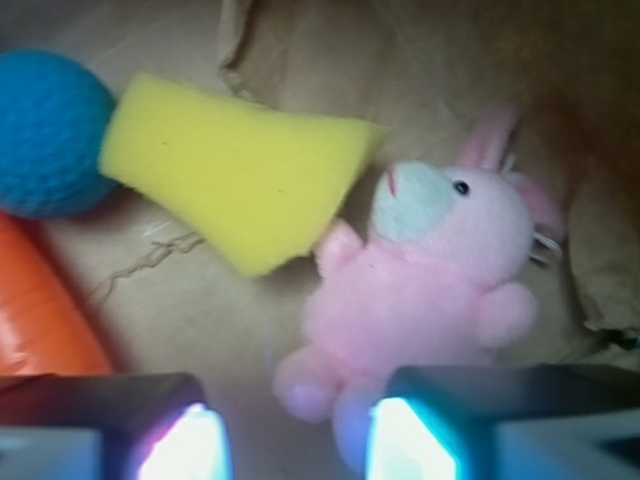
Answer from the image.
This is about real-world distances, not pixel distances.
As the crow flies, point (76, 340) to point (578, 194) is 5.1 inches.
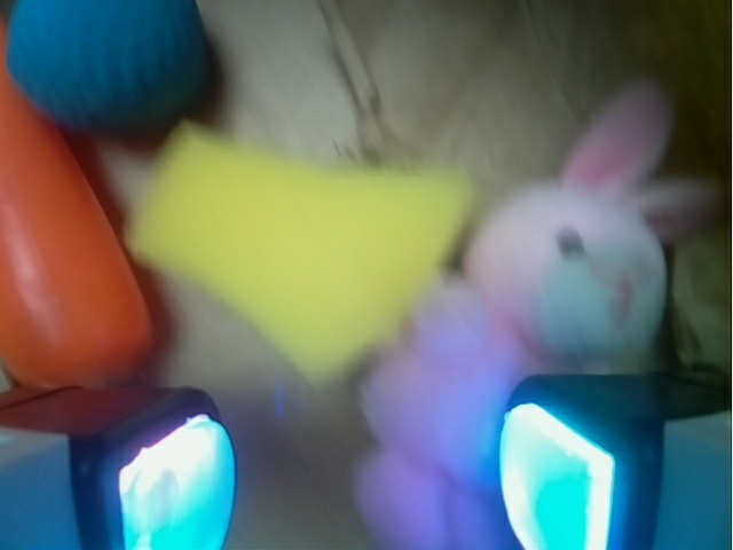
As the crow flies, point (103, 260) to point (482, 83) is 3.7 inches.
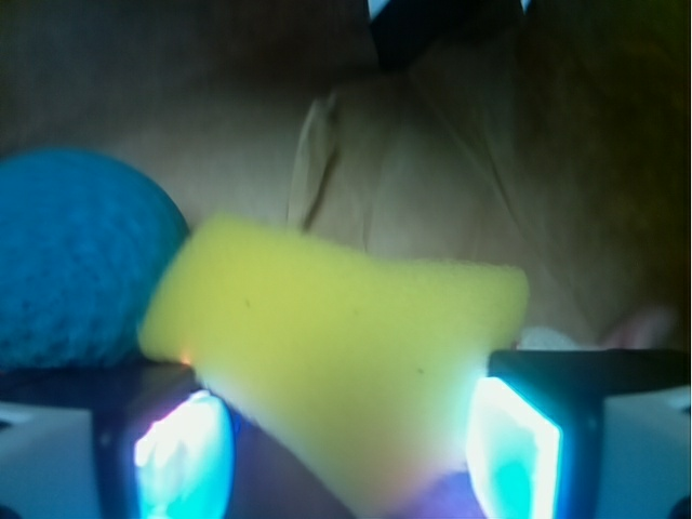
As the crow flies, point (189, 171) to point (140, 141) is 0.5 inches.
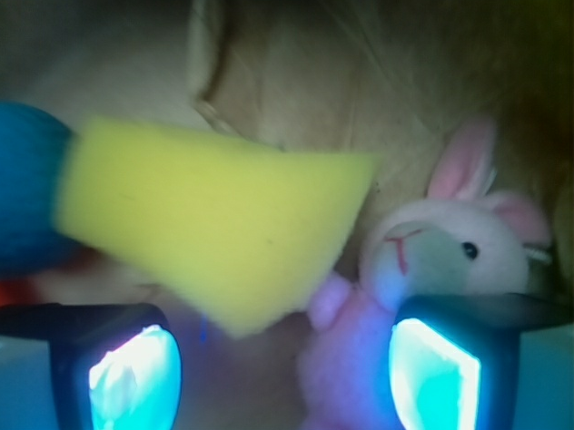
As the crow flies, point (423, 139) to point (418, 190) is 0.6 inches.
